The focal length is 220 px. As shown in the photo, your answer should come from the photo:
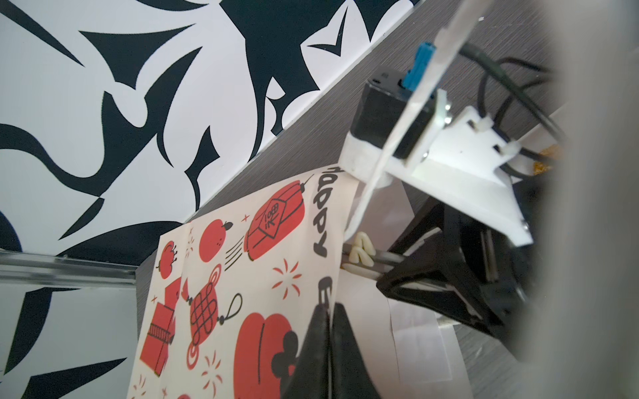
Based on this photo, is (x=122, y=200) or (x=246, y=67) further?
(x=122, y=200)

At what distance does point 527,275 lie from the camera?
0.093 m

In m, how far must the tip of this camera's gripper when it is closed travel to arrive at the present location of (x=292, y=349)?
0.021

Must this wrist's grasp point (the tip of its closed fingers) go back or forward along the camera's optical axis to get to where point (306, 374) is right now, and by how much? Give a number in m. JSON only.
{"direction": "back", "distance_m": 0.034}

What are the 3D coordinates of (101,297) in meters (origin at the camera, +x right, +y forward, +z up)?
(-0.430, 0.423, -0.189)

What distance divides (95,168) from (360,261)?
410 mm

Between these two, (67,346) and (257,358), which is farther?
(67,346)

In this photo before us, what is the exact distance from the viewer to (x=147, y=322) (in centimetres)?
21.4

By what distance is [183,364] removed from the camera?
153 millimetres

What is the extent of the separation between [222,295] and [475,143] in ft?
0.557

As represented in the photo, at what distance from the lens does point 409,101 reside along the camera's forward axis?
91 mm

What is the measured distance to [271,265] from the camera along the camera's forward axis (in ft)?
0.415

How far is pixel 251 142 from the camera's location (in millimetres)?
428

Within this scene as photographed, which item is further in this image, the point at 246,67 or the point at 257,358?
the point at 246,67

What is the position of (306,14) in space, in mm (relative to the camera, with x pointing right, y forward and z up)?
(-32, 338, 251)

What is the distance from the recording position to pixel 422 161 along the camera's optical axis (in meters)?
0.104

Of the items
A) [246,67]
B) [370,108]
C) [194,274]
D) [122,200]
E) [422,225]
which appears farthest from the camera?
[122,200]

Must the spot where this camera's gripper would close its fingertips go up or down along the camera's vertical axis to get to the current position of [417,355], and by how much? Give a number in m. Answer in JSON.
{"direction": "down", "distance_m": 0.096}

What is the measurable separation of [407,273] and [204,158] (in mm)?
394

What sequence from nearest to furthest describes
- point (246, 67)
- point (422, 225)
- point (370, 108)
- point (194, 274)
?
point (370, 108) → point (422, 225) → point (194, 274) → point (246, 67)

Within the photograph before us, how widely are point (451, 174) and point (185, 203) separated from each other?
1.575 ft

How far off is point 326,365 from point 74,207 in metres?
0.490

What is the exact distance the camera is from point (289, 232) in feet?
0.418

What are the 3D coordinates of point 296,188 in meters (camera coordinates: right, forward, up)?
(-0.020, 0.141, 0.002)

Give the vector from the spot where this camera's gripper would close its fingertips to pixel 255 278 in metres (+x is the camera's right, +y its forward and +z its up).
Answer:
(-0.041, 0.037, 0.003)

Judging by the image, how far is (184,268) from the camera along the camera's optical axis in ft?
0.675

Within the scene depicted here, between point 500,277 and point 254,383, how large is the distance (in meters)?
0.119
